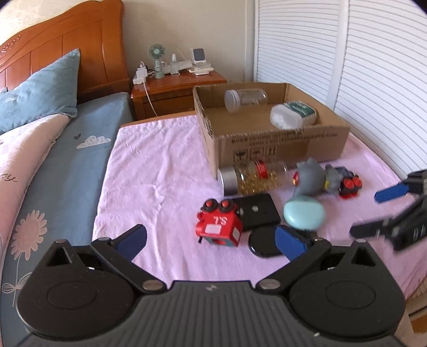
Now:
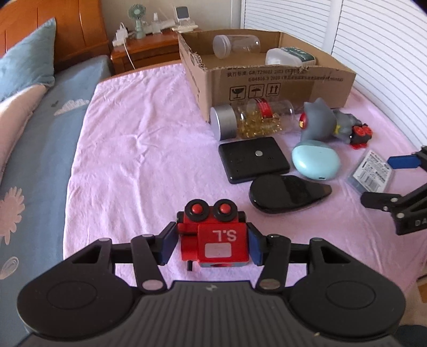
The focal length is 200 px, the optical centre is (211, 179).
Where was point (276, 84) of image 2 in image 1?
[274, 146]
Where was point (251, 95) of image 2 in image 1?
[252, 157]
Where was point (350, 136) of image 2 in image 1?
[339, 189]
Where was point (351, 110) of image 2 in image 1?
[346, 160]
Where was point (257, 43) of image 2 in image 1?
[264, 96]
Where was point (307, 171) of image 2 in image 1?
[294, 224]
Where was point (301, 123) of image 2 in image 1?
[294, 181]
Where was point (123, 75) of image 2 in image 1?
[143, 122]
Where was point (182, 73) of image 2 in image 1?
[196, 126]
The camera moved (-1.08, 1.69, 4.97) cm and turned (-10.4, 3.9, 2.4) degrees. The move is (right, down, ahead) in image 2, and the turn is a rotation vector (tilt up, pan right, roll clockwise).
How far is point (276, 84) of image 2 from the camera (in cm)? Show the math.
In image 1: (274, 146)
Lens distortion: too large to triangulate
Depth by eye: about 21.5 cm
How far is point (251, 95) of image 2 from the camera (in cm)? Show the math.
In image 1: (252, 157)
Lens distortion: too large to triangulate
Depth by eye: about 22.1 cm
